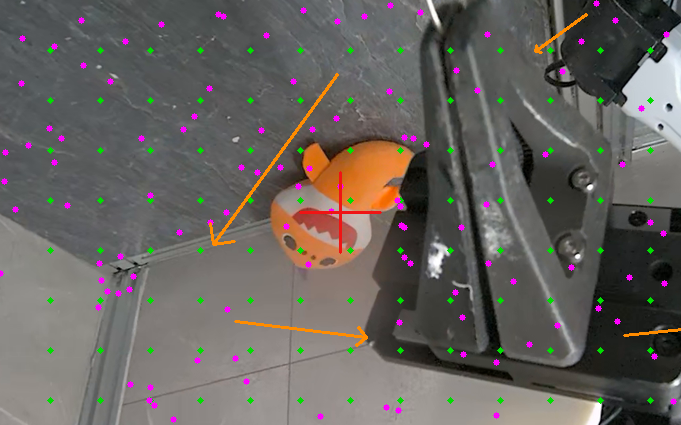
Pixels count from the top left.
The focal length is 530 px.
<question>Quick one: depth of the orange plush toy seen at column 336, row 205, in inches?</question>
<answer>26.7 inches.</answer>
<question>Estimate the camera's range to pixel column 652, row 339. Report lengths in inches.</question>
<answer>4.8 inches.</answer>
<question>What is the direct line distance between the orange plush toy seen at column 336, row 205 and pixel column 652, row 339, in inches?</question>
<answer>22.2 inches.</answer>
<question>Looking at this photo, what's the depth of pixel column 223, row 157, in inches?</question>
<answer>28.0 inches.</answer>
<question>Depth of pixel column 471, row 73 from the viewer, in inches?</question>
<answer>4.0 inches.</answer>
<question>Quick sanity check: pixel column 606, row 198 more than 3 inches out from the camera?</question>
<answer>Yes.</answer>
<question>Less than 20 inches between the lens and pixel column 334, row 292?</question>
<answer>No.</answer>
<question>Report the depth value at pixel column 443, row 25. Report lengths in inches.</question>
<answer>4.1 inches.</answer>
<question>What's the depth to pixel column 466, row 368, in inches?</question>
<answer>6.2 inches.</answer>
